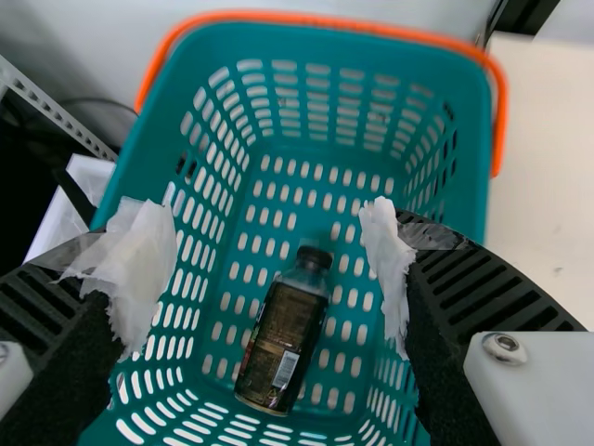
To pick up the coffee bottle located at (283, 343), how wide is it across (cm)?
It measures about 6.2cm.
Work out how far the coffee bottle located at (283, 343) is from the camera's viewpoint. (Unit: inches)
Roughly 13.6in.
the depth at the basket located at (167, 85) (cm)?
The depth is 29.8cm.
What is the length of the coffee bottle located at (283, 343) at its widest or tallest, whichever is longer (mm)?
Somewhere around 162mm.
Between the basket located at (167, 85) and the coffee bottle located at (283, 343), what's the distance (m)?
I get 0.253m.
